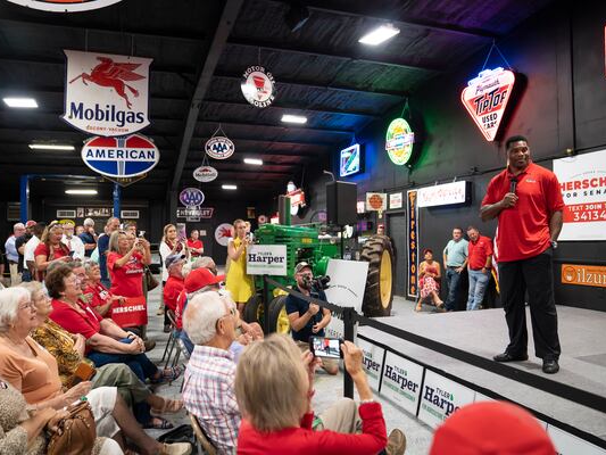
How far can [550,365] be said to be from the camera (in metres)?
2.93

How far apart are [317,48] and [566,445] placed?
734 centimetres

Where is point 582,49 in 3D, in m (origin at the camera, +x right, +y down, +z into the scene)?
(3.95, -2.52, 5.79)

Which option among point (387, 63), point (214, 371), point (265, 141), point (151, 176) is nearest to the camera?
point (214, 371)

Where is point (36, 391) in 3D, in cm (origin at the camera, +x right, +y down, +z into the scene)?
(-140, 86, 210)

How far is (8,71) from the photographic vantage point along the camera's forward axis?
821 centimetres

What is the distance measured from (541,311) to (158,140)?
1282 centimetres

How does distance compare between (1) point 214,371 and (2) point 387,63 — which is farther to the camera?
(2) point 387,63

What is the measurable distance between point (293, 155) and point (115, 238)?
11.4 meters

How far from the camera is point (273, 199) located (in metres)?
20.8

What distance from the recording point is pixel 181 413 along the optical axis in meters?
3.34

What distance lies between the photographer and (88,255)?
8996 millimetres

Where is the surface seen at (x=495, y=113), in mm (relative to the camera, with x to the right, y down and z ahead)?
(3365, -2005, 7147)

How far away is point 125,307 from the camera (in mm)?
4336

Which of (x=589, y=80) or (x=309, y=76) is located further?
(x=309, y=76)

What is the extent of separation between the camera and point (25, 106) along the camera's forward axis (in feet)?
31.9

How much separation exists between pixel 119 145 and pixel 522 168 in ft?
18.6

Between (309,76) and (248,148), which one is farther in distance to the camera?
(248,148)

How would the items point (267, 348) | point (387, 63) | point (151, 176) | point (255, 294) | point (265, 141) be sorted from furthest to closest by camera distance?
point (151, 176) → point (265, 141) → point (387, 63) → point (255, 294) → point (267, 348)

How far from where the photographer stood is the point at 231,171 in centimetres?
1776

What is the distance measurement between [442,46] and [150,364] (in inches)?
291

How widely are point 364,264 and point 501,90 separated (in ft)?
14.2

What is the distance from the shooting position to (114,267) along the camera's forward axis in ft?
14.4
